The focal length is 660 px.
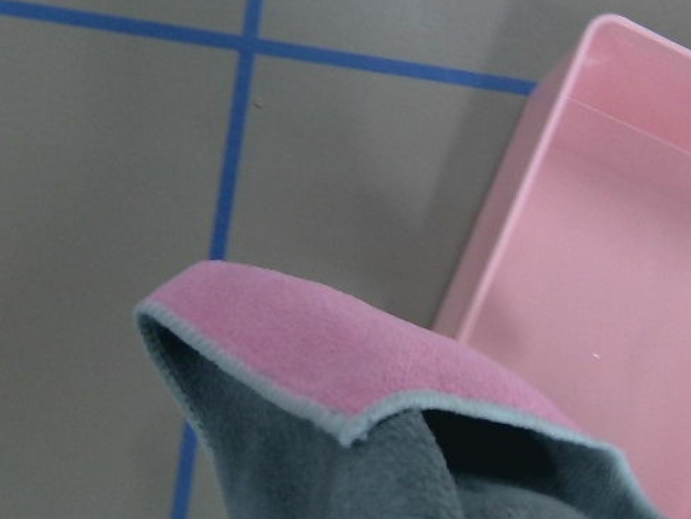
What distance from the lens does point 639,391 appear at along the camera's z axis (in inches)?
17.47

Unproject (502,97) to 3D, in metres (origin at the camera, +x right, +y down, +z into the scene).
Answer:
(0.106, -0.109, 0.437)

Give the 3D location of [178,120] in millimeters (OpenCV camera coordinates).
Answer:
(-106, -89, 423)

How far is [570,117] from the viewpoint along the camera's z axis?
440 mm

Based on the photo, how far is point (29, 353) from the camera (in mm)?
417

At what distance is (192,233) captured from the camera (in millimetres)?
424

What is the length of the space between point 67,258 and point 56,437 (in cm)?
11.2

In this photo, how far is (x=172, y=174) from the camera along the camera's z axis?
42.3 centimetres

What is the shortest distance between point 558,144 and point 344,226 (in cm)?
15.5

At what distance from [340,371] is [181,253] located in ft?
0.86

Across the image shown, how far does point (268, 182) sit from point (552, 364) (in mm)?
225

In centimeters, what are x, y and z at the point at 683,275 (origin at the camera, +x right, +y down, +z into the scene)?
(23.4, 1.1, 44.6)

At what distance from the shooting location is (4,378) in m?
0.42

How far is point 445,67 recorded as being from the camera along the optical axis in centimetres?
43.4

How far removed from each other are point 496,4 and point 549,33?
0.134ft

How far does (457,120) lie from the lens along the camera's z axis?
43.5 cm

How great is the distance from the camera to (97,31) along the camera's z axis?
41.9 cm

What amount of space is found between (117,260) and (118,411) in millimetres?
95
